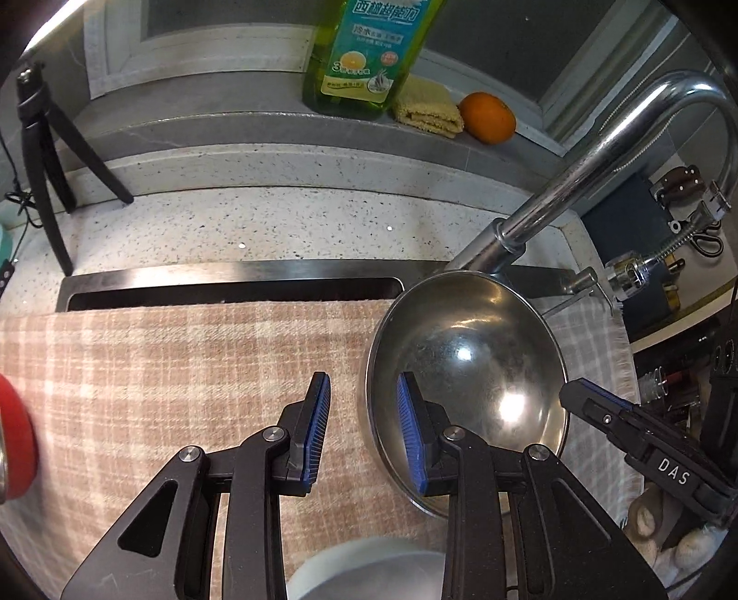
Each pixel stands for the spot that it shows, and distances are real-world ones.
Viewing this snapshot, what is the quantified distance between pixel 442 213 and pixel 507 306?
19.7cm

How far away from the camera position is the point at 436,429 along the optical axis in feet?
0.260

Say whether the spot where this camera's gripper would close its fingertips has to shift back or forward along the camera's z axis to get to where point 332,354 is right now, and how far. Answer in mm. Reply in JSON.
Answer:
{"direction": "forward", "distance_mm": 60}

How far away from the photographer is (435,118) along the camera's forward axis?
0.790 ft

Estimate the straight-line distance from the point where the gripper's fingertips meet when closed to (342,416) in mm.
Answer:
61

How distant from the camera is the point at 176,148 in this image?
201 mm

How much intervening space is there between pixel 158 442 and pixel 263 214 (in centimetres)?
22.3

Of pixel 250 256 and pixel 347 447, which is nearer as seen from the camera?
pixel 347 447

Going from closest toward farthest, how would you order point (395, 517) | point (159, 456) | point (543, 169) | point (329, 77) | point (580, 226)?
point (159, 456), point (395, 517), point (329, 77), point (543, 169), point (580, 226)

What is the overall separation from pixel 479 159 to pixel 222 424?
372 millimetres

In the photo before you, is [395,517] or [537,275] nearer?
[395,517]

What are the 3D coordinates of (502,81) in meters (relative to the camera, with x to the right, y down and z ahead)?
(0.234, -0.382, 0.324)

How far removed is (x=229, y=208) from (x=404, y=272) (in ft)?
0.621

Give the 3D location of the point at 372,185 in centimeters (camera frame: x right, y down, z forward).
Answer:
(1.0, -13.8, 30.4)

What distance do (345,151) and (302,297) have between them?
0.513 ft

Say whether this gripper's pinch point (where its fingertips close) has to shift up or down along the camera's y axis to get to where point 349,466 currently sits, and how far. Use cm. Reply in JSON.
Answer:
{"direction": "down", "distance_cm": 6.9}

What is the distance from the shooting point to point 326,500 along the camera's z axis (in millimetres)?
150

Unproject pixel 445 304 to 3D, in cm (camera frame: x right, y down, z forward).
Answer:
(5.1, -0.1, 17.2)

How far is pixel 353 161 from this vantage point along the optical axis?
268mm

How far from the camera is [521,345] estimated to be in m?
0.180

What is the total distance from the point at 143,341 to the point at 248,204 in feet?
0.560

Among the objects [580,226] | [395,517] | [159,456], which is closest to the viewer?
[159,456]

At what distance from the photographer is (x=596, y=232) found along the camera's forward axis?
1.341 ft

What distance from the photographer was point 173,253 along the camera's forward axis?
0.709 ft

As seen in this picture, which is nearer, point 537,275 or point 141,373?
point 141,373

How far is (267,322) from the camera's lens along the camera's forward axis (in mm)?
184

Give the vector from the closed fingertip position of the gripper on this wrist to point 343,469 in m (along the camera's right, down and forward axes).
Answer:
(-0.013, 0.070, 0.031)
